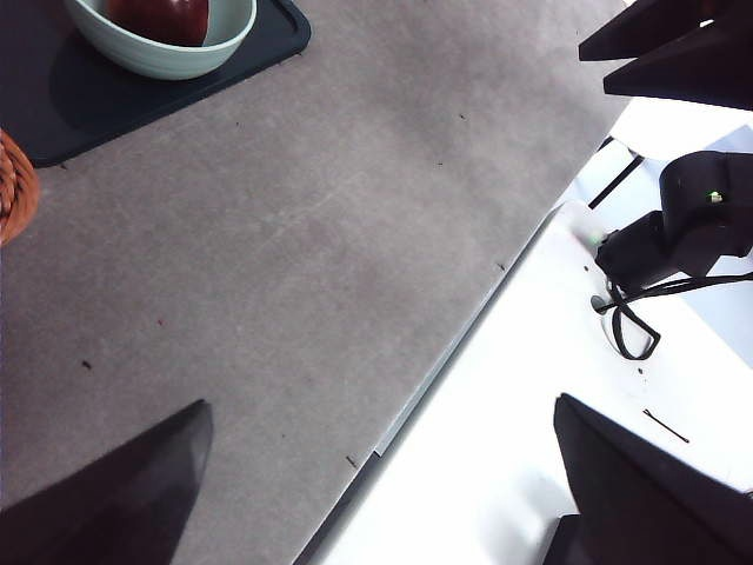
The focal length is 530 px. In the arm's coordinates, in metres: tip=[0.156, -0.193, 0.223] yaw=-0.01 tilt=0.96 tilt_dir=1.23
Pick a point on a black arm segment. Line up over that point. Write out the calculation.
Black arm segment: at (693, 223)
Going straight down, the gripper lands at: (226, 519)
Offset right in the picture ~ 0.308 m
Offset up in the picture ~ 0.215 m
Picture right, in the arm's axes = (cos(yaw), sin(yaw)) = (cos(-0.01), sin(-0.01)) = (1.000, -0.010)
Picture up, in the arm's axes = (-sin(yaw), cos(yaw)) = (0.010, 1.000)
Move = offset right * picture right + offset up * picture up = 0.308 * (1.000, -0.010) + 0.215 * (0.010, 1.000) = (0.310, 0.212) m
New position = tip + move = (0.156, -0.193) + (0.310, 0.212) = (0.466, 0.019) m
Distance to move = sqrt(0.310**2 + 0.212**2) = 0.376 m
Lined up already (within 0.02 m)? 0.376 >= 0.02, so no
